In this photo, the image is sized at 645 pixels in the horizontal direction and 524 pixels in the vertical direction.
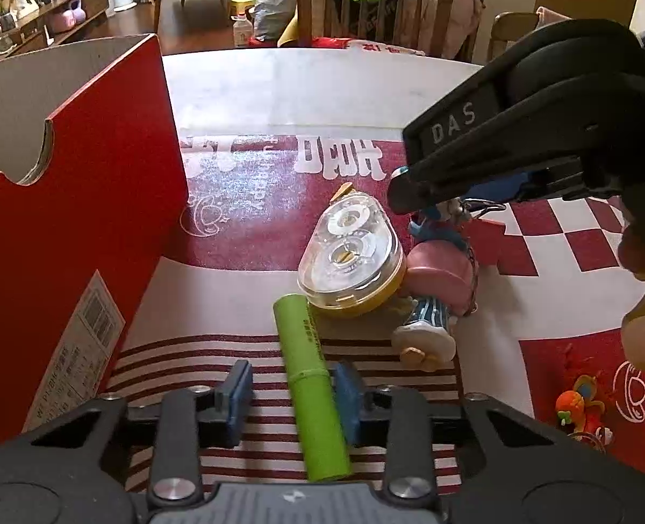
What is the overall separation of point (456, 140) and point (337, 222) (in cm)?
9.9

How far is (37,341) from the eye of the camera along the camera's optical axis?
0.109 meters

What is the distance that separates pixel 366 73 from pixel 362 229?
0.264m

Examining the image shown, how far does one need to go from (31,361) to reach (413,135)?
14.9 cm

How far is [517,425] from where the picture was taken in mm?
82

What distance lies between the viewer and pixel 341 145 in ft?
0.946

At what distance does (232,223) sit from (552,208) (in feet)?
0.712

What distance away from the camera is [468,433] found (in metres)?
0.084

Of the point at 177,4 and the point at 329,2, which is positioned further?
the point at 177,4

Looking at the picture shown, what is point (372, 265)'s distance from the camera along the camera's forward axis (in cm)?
17.4

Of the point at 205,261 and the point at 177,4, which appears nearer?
the point at 205,261

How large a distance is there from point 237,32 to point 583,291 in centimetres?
265.3

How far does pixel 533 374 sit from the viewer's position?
0.175 metres

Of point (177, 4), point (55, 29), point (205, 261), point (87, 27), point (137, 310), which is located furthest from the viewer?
point (177, 4)

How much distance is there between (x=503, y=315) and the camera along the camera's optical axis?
19.8 centimetres

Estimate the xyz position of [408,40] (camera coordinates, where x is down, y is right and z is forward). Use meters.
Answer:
(-0.918, 0.372, 1.472)

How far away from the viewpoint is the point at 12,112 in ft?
0.636

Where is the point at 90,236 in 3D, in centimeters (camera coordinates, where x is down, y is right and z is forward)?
(-1.1, -9.0, 13.9)

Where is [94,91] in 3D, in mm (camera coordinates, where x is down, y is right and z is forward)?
(-66, -84, 125)

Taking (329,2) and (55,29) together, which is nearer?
(329,2)

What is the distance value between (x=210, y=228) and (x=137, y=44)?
0.112 m

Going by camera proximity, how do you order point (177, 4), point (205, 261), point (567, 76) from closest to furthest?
point (567, 76)
point (205, 261)
point (177, 4)

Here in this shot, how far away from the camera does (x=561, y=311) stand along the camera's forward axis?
199mm
